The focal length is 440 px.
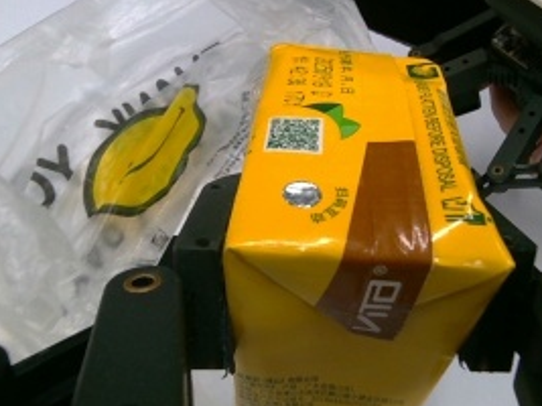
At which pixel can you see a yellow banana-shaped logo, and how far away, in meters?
(143, 151), 0.278 meters

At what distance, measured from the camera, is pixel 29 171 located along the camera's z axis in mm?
268

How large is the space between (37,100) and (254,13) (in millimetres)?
158

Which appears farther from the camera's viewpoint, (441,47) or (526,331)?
(441,47)

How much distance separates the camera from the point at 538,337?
69 mm

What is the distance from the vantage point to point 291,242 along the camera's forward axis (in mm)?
66

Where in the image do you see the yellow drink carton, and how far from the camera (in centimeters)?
(356, 254), 6.6 centimeters

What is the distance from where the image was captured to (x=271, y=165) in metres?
0.078

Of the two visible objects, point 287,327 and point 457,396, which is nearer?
point 287,327

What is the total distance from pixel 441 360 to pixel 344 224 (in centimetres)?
3.5

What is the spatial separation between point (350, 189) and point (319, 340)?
0.028 m

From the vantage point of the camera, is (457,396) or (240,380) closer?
(240,380)

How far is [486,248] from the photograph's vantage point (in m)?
0.067

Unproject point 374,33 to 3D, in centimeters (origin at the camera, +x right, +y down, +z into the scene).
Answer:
(10.0, -16.3, 41.8)

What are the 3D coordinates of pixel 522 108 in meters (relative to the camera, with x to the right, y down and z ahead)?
(0.131, -0.049, 0.222)

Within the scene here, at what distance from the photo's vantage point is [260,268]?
68 mm

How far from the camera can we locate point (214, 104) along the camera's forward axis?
0.322m

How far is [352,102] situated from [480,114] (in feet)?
1.179

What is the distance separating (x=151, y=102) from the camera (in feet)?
1.029
